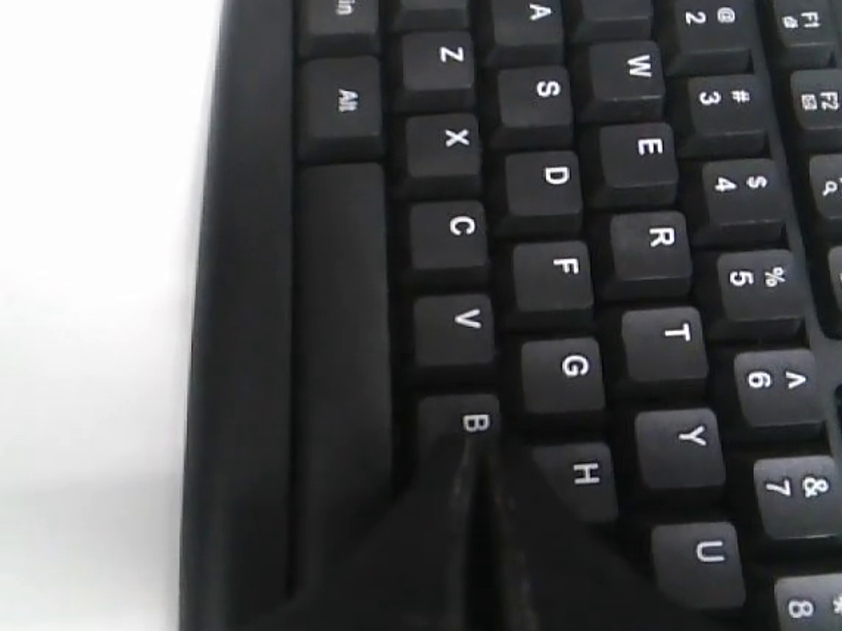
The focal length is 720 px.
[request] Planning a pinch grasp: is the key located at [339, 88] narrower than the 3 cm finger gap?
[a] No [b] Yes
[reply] [b]
